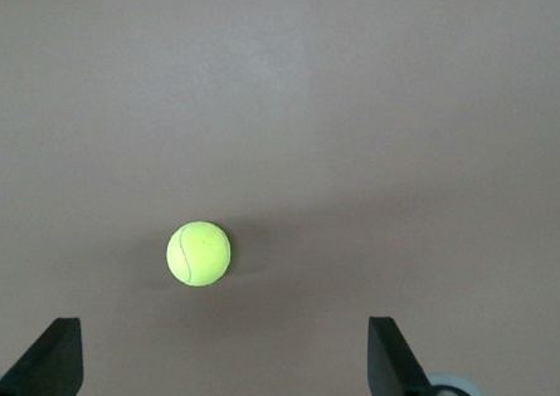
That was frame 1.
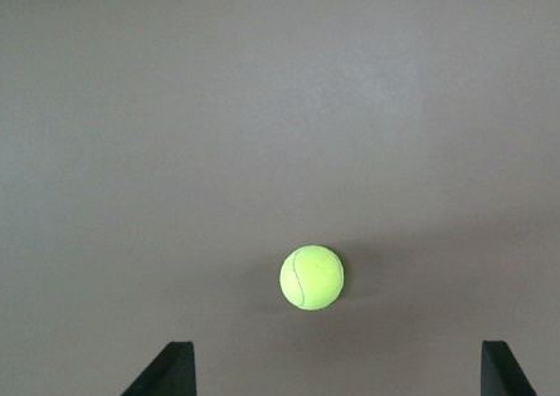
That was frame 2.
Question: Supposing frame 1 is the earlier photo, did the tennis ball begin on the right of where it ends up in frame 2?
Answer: no

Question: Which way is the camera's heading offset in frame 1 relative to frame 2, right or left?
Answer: right

